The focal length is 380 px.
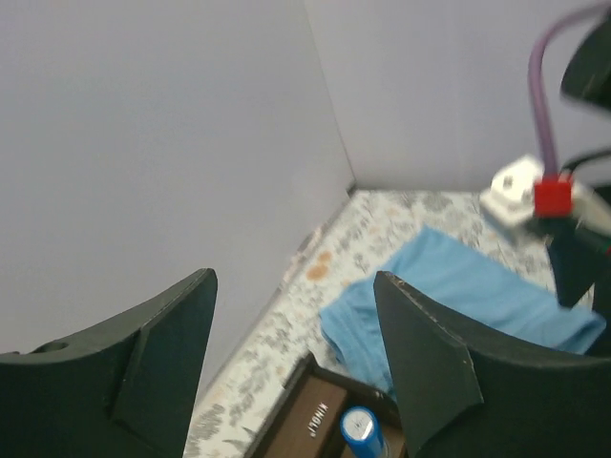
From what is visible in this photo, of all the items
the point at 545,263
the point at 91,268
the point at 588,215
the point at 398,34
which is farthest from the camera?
the point at 398,34

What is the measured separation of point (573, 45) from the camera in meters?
0.512

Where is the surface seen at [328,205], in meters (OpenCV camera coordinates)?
(0.066, -0.058, 0.808)

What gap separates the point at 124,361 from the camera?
0.074 meters

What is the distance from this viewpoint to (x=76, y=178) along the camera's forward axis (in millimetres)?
395

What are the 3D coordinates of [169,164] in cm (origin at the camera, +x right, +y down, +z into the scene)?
(-16.8, -8.9, 48.8)

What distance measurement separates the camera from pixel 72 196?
39.3 cm

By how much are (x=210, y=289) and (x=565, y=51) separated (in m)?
0.621

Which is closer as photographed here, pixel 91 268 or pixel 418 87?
pixel 91 268

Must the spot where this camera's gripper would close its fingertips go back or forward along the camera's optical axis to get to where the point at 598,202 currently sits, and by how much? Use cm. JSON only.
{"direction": "forward", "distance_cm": 7.9}

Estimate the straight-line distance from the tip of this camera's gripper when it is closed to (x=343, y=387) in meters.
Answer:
0.217

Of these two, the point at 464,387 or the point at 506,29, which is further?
the point at 506,29

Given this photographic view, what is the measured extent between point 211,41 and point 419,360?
53.7 cm

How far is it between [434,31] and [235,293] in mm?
528

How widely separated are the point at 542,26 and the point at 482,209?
437mm

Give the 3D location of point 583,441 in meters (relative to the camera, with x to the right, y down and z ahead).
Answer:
(0.036, 0.026, 0.047)

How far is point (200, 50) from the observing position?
50.6 cm

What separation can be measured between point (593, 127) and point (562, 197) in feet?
1.563

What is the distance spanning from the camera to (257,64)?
59.3 cm

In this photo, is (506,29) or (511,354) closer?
(511,354)

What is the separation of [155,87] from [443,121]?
490 millimetres

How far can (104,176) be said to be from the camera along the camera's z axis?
41.9cm

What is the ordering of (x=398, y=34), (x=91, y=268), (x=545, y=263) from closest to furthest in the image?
(x=91, y=268) → (x=545, y=263) → (x=398, y=34)

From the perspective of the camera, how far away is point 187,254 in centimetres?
53.1

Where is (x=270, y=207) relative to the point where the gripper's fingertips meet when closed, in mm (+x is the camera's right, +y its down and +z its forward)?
(-47, -62, 513)

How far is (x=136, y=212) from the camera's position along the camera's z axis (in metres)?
0.457

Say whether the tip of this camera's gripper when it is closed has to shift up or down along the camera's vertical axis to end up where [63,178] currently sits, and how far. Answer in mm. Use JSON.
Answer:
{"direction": "up", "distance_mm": 73}
